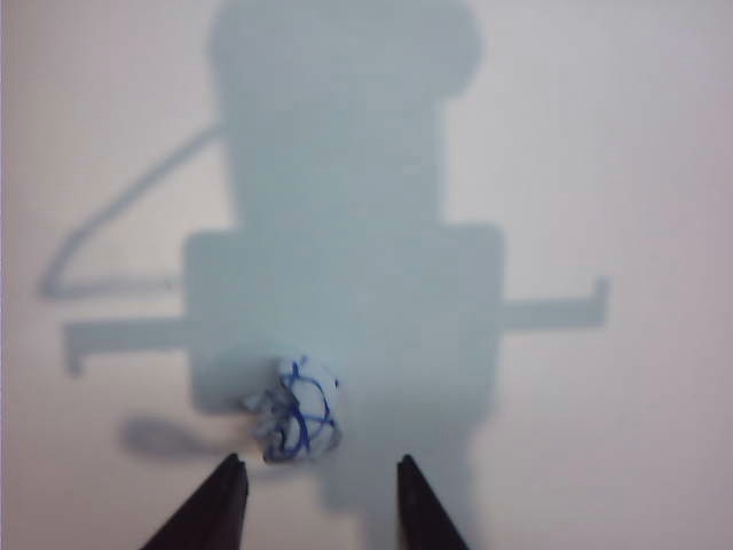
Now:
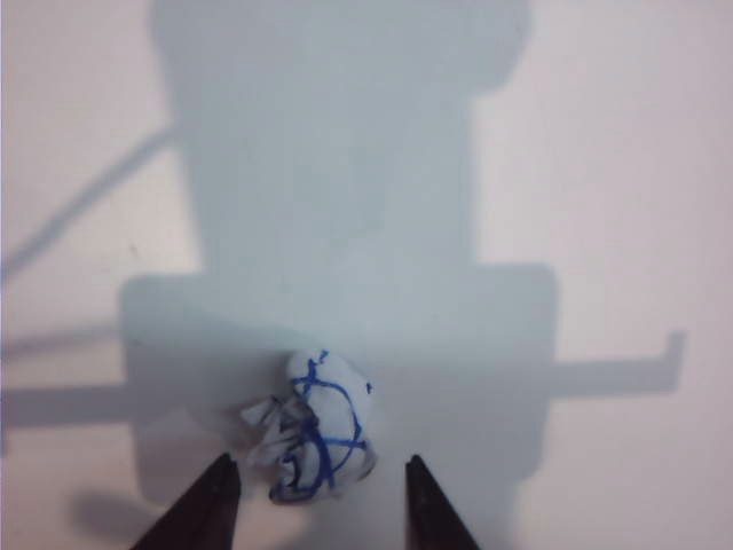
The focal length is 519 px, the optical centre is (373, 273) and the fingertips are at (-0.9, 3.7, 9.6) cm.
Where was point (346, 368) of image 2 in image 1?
[320, 368]
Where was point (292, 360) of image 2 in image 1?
[281, 362]
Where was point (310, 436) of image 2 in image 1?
[293, 413]
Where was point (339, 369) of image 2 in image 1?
[315, 369]
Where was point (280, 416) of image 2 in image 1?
[271, 403]
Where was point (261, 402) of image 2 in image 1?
[257, 394]
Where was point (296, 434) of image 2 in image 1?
[283, 414]
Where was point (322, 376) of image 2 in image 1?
[302, 374]
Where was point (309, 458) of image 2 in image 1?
[293, 428]
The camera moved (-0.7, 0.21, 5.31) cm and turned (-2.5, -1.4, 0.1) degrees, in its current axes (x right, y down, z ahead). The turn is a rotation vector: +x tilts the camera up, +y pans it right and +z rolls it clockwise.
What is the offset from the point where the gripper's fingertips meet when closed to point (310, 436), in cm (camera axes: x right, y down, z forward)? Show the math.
Same point in image 1: (293, 413)
Lens distortion: small
Corrected for the turn = (293, 413) rotated by (2.5, 1.4, -0.1) degrees = (307, 389)
Shift in y = 389 − 436 = -47 px
Pixels from centre = 389 − 273 = 116 px
Depth = (focal length × move down − pixels from centre × move ahead) / shift = (519 × 0.21 − 116 × 5.31) / (-47) = (108.99 − 615.96) / (-47) = -506.97 / (-47) = 10.8 cm
Right of the camera = (x − centre x) × depth / focal length = (310 − 373) × 10.8 / 519 = -1.3 cm
Down from the camera = (y − centre y) × depth / focal length = (436 − 273) × 10.8 / 519 = 3.4 cm
From the fingertips = (right, down, depth) − fingertips = (-1.3, 3.4, 10.8) − (-0.9, 3.7, 9.6) = (-0.4, -0.3, 1.2) cm
Would closing now pinch that exact spot? maybe
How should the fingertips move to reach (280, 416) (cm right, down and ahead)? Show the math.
Same point in image 1: (271, 403)
Lens distortion: small
Corrected for the turn = (271, 403) rotated by (2.5, 1.4, -0.1) degrees = (285, 379)
Shift in y = 379 − 416 = -37 px
Pixels from centre = 379 − 273 = 106 px
Depth = (focal length × move down − pixels from centre × move ahead) / shift = (519 × 0.21 − 106 × 5.31) / (-37) = (108.99 − 562.86) / (-37) = -453.87 / (-37) = 12.3 cm
Right of the camera = (x − centre x) × depth / focal length = (280 − 373) × 12.3 / 519 = -2.2 cm
Down from the camera = (y − centre y) × depth / focal length = (416 − 273) × 12.3 / 519 = 3.4 cm
From the fingertips = (right, down, depth) − fingertips = (-2.2, 3.4, 12.3) − (-0.9, 3.7, 9.6) = (-1.3, -0.3, 2.7) cm
Would closing now pinch that exact spot? no
